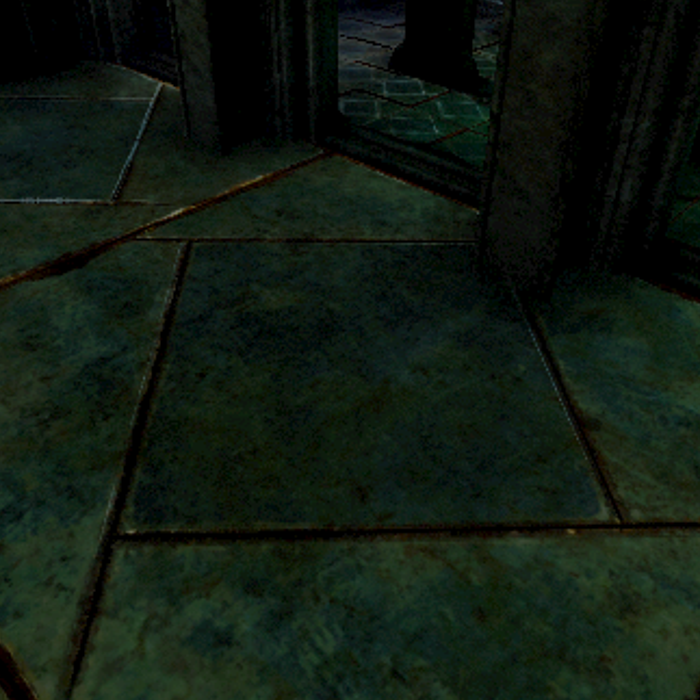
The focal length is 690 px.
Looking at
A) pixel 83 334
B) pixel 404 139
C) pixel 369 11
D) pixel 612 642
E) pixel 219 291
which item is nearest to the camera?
pixel 612 642

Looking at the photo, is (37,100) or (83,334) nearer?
(83,334)

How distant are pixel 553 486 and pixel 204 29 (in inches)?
174

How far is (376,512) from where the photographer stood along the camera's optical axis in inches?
124

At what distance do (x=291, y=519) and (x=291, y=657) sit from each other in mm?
596

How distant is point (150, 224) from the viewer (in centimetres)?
508

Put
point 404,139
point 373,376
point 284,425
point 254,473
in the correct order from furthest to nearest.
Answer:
point 404,139 > point 373,376 > point 284,425 > point 254,473

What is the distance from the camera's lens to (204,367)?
153 inches

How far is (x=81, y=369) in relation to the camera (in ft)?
12.7

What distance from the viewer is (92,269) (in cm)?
462

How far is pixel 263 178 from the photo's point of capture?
567cm

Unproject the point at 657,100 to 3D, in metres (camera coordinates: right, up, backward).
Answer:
(1.79, 1.46, -3.81)

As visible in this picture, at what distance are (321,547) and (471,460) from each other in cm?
83

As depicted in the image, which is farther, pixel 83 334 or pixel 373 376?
pixel 83 334

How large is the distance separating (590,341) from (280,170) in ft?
10.0

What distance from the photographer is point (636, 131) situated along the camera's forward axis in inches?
158

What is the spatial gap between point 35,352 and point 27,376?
20cm

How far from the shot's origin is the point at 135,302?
4335 mm

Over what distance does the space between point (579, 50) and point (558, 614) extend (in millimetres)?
2666

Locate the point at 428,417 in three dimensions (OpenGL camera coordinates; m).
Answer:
(0.40, -0.33, -3.58)

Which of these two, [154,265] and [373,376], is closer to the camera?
[373,376]

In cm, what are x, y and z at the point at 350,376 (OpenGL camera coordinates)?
(1, -12, -382)

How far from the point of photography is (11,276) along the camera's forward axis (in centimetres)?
455
